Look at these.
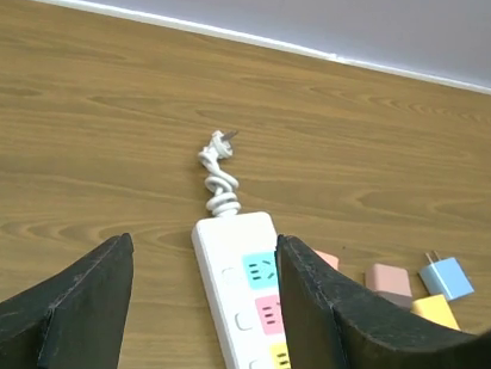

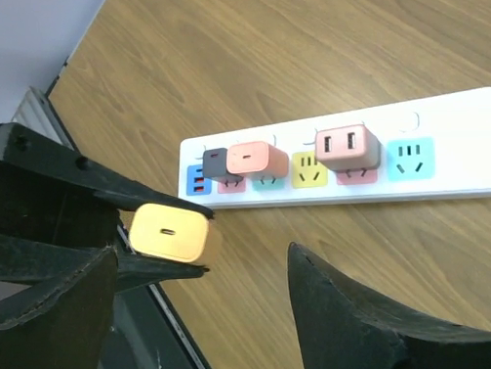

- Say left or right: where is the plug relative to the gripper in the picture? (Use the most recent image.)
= right
